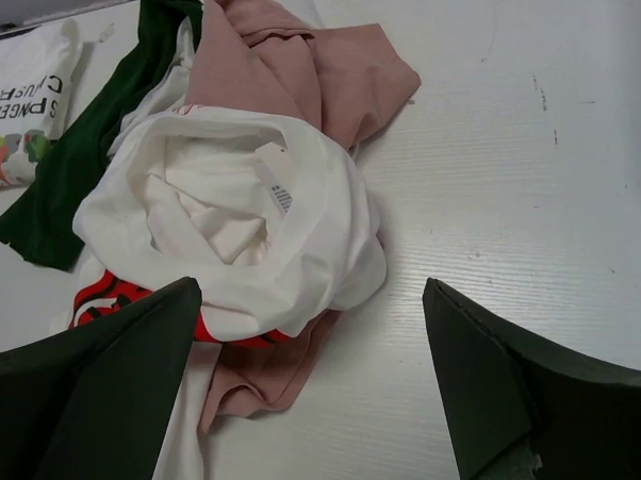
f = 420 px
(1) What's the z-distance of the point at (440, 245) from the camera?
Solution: 33.5 centimetres.
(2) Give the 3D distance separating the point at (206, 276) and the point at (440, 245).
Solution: 18.3 centimetres.
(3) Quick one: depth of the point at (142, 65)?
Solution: 48.7 centimetres.
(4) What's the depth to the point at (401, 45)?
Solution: 41.2 centimetres.
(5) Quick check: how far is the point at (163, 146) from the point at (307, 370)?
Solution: 21.5 centimetres.
